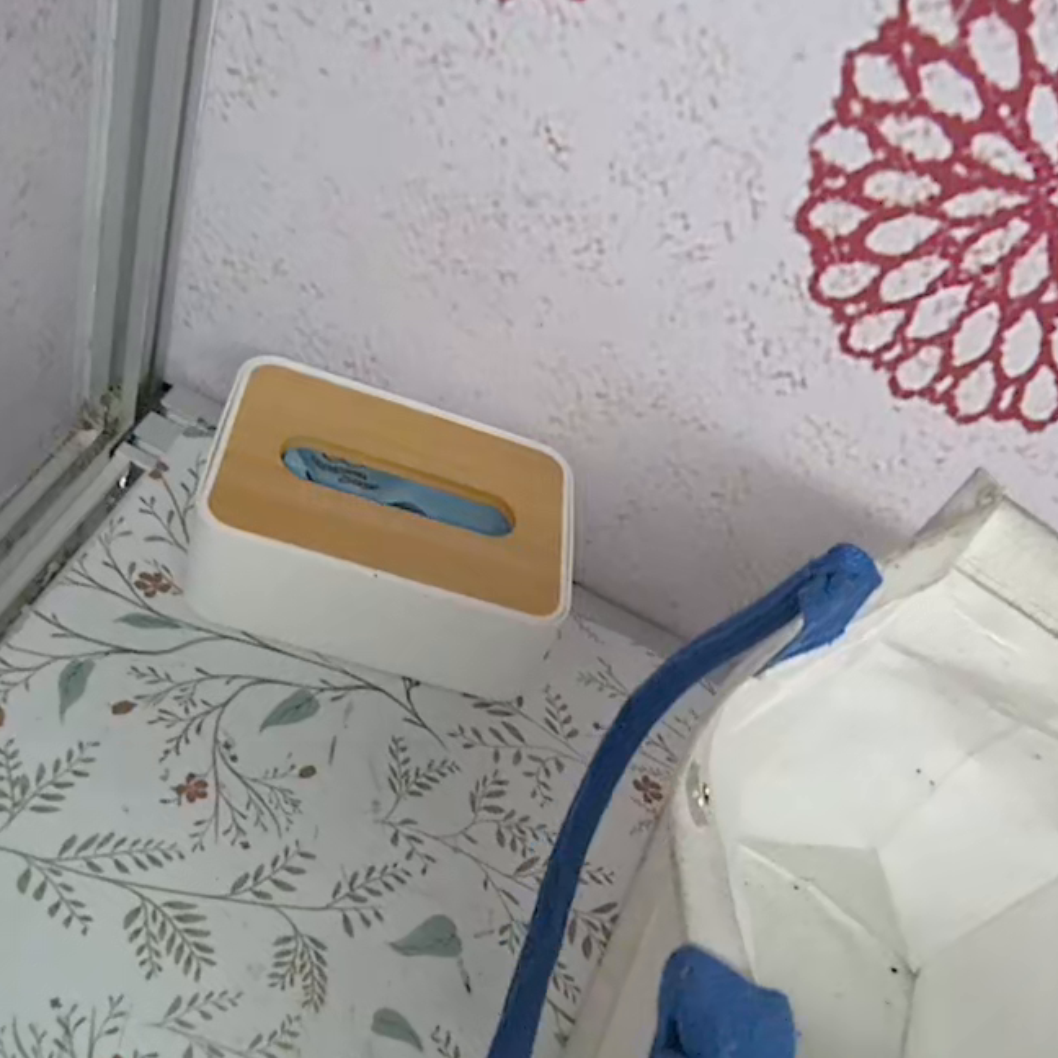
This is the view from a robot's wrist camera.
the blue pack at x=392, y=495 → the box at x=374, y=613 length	57 millimeters.
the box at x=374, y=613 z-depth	516 millimeters.
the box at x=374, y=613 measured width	178 millimeters.
